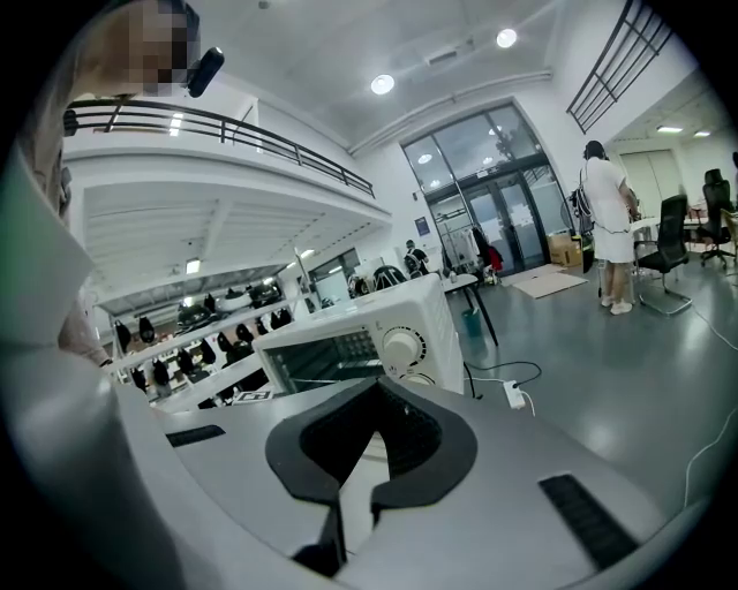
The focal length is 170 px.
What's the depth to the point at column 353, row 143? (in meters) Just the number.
3.80
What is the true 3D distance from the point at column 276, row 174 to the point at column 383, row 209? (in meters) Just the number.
2.72
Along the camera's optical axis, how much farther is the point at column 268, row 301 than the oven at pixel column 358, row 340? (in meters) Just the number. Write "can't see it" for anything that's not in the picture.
0.90
